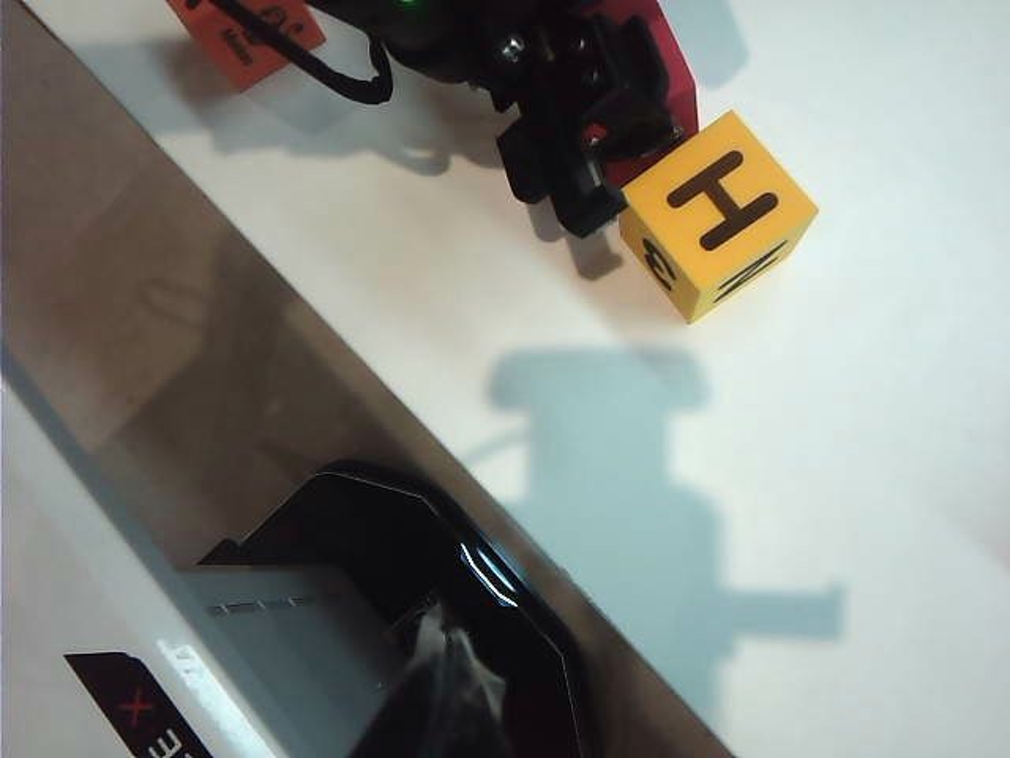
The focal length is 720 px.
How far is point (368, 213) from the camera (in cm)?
33.5
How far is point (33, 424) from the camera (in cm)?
34.9
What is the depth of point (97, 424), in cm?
115.2
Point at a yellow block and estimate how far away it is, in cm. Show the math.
Location: (717, 212)
Edge pixels: (646, 264), (780, 167)
Span in pixels = sqrt((780 - 646)^2 + (264 - 167)^2) = 165 px
Actual span: about 6.1 cm
Depth = focal length * actual span / span in pixels = 720 * 6.1 / 165 = 26.6 cm
